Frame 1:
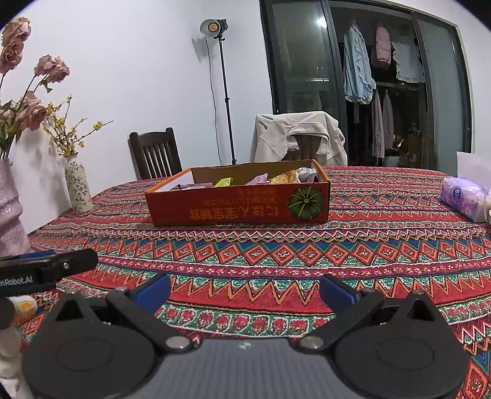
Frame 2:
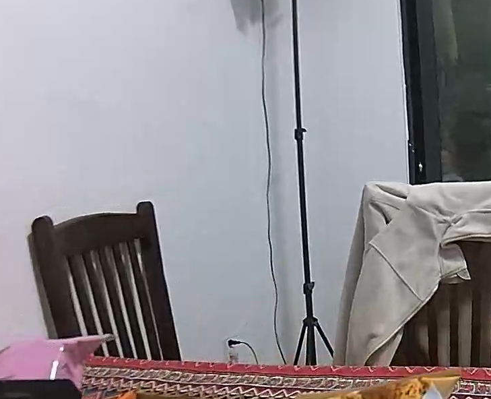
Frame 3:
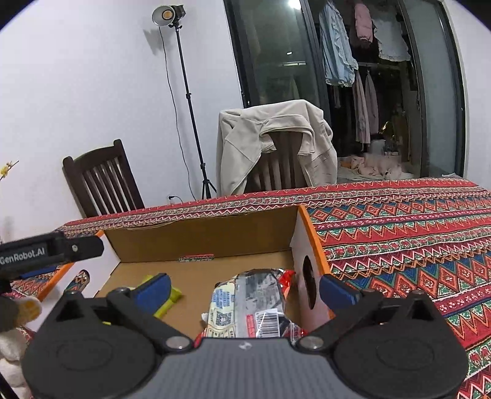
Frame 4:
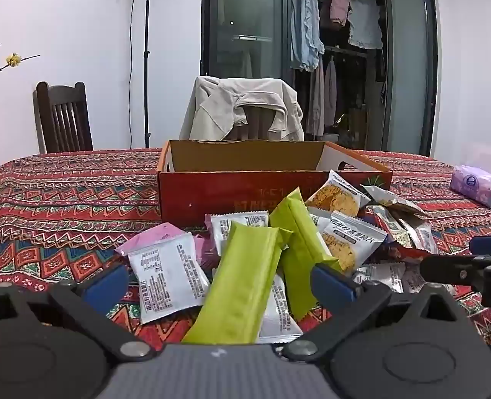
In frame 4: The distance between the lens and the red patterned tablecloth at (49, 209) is 36 cm.
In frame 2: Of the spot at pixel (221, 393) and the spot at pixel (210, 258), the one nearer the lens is the spot at pixel (221, 393).
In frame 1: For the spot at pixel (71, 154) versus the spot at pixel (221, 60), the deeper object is the spot at pixel (221, 60).
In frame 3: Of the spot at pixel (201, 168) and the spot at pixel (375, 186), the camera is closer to the spot at pixel (375, 186).
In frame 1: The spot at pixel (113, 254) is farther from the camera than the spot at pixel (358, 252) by 6 cm.
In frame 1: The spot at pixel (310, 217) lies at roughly 36 cm from the camera.
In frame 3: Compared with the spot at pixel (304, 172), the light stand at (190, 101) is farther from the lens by 46 cm.
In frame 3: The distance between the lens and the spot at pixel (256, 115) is 96 cm.
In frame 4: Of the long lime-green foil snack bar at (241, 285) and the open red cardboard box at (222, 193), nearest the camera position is the long lime-green foil snack bar.
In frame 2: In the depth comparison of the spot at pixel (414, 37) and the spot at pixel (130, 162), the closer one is the spot at pixel (130, 162).
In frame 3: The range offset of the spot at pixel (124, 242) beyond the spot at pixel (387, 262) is 8 cm.
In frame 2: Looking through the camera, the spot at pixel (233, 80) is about 174 cm away.
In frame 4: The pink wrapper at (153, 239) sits 27 cm from the camera.
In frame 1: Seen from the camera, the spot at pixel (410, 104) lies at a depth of 264 cm.
